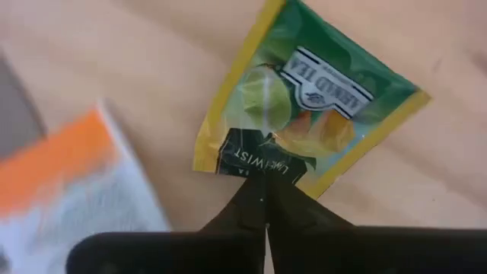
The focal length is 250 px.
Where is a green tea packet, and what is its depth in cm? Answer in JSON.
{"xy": [312, 102], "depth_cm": 8.6}
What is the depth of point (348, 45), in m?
0.082
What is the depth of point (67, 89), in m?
0.100
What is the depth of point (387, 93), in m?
0.087
